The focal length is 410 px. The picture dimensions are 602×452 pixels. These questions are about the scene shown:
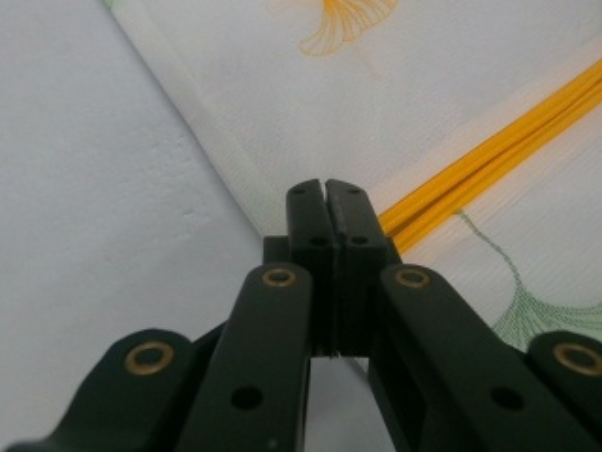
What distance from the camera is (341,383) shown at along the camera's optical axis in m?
0.11

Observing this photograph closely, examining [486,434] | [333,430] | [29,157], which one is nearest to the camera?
[486,434]

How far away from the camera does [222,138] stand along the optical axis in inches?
5.62

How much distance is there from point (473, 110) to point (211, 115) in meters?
0.10

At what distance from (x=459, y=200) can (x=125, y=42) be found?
13.6 cm

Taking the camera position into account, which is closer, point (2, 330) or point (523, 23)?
point (2, 330)

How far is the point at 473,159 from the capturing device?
0.465ft

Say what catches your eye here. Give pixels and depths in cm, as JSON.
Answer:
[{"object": "zipper", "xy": [535, 121], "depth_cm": 14.5}]

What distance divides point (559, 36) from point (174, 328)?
0.576 feet

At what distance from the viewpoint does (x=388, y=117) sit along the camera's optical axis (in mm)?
147

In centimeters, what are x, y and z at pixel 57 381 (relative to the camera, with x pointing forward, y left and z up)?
(11.8, 7.2, -4.6)

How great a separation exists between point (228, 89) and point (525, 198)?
111mm

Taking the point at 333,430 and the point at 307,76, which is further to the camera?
the point at 307,76

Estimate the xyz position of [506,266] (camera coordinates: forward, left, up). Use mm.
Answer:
(125, -63, -12)

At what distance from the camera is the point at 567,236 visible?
0.14m

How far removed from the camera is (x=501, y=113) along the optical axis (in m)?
0.15

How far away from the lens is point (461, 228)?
130 mm

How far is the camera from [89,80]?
148 millimetres
